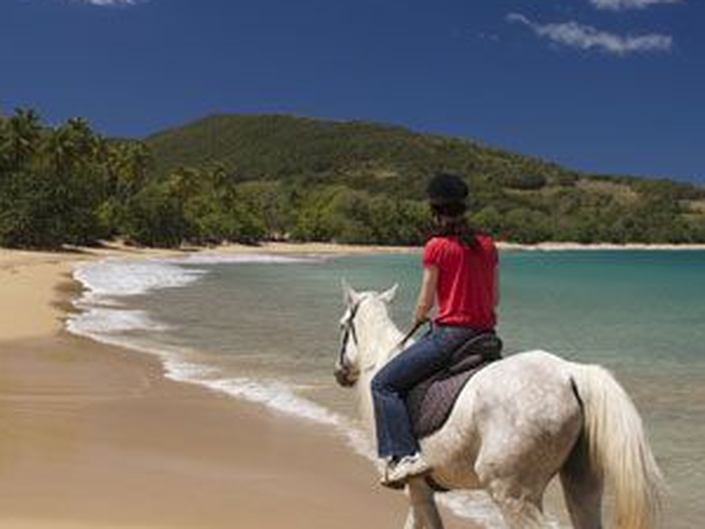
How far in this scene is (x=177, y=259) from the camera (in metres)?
74.1

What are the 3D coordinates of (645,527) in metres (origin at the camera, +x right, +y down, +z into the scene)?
(1.39, 1.29, 4.51)

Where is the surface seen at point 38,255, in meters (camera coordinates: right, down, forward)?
(-22.00, -0.65, 58.62)

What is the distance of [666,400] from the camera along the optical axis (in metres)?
14.0

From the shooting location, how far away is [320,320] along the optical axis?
25262mm

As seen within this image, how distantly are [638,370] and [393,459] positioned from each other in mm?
13223

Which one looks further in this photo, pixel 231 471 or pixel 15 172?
pixel 15 172

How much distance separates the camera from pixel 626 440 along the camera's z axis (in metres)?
4.58

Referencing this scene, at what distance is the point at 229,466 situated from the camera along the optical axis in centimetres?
844

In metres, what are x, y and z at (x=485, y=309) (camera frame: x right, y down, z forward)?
(0.72, 0.26, 5.12)

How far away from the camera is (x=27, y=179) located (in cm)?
6541

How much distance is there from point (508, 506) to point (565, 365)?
2.59 feet

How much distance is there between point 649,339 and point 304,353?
1019 cm

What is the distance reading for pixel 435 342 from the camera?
16.8ft

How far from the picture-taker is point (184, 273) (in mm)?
50598

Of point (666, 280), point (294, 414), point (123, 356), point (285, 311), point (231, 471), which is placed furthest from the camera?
point (666, 280)

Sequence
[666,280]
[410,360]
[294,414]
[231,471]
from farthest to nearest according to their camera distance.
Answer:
[666,280]
[294,414]
[231,471]
[410,360]

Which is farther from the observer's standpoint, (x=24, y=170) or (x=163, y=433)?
(x=24, y=170)

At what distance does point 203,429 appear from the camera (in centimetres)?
1003

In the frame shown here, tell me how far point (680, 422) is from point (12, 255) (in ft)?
165

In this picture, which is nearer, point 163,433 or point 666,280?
point 163,433

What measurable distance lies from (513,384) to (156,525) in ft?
10.2

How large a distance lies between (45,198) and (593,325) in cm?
4976
